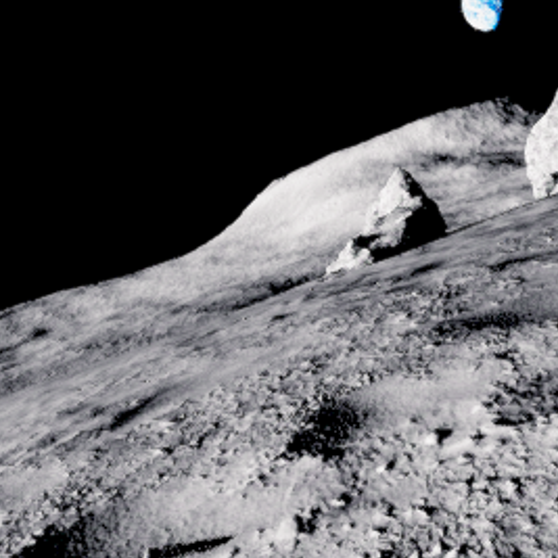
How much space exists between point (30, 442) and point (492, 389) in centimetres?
396

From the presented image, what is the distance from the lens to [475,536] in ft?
4.64

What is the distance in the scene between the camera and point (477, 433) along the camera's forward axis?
1942 millimetres

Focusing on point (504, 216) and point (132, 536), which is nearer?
point (132, 536)

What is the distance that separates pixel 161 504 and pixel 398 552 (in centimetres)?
119

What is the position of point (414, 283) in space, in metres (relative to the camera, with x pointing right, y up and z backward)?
(1.31, -0.04, -6.33)

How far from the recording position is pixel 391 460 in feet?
6.55

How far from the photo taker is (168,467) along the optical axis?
2.89m

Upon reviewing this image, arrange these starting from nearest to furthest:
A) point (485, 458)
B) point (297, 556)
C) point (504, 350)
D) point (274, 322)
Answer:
point (297, 556) → point (485, 458) → point (504, 350) → point (274, 322)

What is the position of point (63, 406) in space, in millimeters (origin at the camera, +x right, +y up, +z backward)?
(-2207, -1322, -7104)

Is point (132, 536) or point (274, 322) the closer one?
point (132, 536)

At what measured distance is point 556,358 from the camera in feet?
7.60

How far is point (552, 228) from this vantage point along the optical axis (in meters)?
6.84

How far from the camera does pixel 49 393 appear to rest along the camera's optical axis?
1017 centimetres

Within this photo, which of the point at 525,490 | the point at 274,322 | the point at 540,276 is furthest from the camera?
the point at 274,322

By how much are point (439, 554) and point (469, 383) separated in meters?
1.10

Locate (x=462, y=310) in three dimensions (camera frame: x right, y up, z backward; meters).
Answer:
(1.08, -0.19, -3.86)

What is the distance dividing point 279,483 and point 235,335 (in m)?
6.01

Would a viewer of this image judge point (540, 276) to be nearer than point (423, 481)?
No

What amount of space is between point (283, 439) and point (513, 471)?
1.16 meters

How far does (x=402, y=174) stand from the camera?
3781cm

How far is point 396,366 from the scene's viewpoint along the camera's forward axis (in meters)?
3.07

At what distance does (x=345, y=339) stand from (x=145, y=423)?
1343 millimetres
